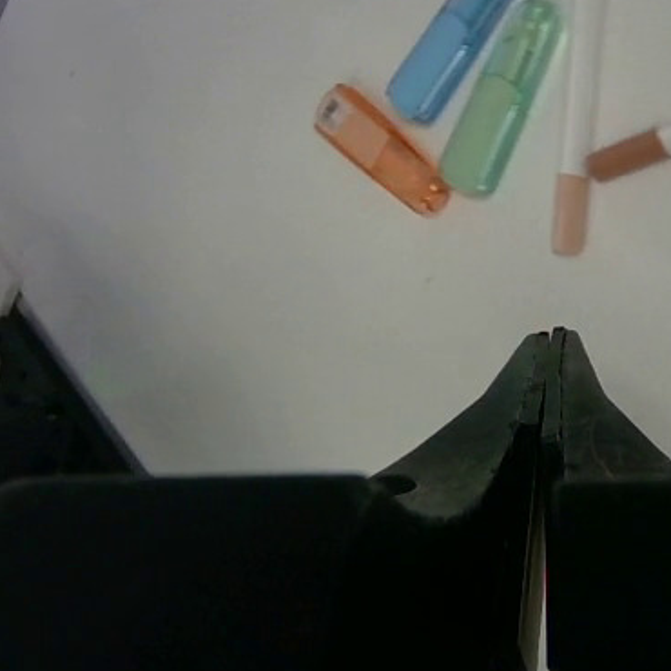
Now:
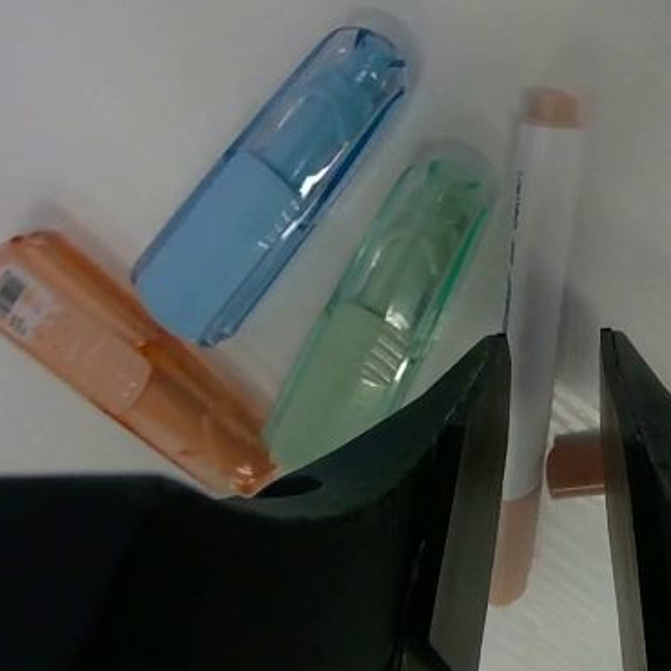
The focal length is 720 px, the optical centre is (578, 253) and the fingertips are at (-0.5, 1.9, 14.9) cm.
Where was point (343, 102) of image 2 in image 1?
out of view
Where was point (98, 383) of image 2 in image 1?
[362, 152]
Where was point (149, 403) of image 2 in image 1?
[385, 160]
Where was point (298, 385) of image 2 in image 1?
[456, 132]
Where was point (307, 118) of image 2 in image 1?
out of view
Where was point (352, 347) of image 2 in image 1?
[488, 102]
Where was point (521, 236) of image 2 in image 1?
[575, 22]
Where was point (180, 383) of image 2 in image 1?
[402, 147]
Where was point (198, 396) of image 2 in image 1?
[409, 153]
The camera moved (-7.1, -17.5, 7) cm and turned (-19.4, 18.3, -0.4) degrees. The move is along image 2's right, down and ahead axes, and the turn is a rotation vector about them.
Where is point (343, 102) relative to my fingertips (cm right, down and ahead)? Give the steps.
Same point in image 1: out of view, so can't triangulate
Depth by eye ≈ 14.9 cm
Right of the camera = (x - centre x) × depth / focal length = (343 - 578) × 14.9 / 720 = -4.9 cm
Down from the camera = (y - centre y) × depth / focal length = (102 - 253) × 14.9 / 720 = -3.1 cm
Offset = (right, down, depth) - fingertips = (-4.9, -3.1, 14.9) - (-0.5, 1.9, 14.9) = (-4.4, -5.0, 0.0) cm
If I closed now, would that point be between the fingertips? no
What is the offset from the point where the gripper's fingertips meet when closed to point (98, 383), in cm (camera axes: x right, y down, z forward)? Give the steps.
Same point in image 1: (362, 152)
Lens distortion: small
Without the rotation = (362, 152) rotated by (19.4, -18.3, 0.4) degrees = (22, -172)
Disparity in y = -172 - 383 = -555 px
Pixels from centre = -172 - 253 = -425 px
Depth = (focal length × move down - pixels from centre × move ahead) / disparity = (720 × (-17.5) - (-425) × 7) / (-555) = (-12600 - (-2975)) / (-555) = -9625 / (-555) = 17.3 cm
Right of the camera ≈ -11.7 cm
Down from the camera ≈ 3.2 cm
Offset = (right, down, depth) - fingertips = (-11.7, 3.2, 17.3) - (-0.5, 1.9, 14.9) = (-11.2, 1.3, 2.4) cm
If I closed now, would that point be between the fingertips? no
